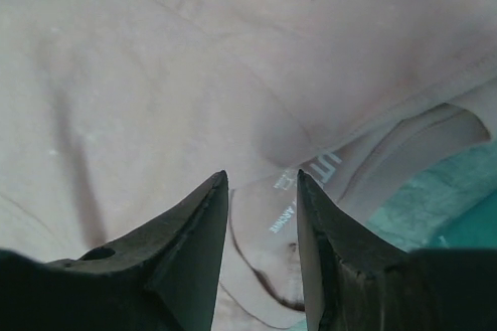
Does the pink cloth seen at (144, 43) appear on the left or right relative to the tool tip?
left
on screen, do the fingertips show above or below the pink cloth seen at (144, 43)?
below
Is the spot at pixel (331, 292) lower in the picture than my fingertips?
yes
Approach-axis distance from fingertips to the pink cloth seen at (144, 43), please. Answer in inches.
2.1
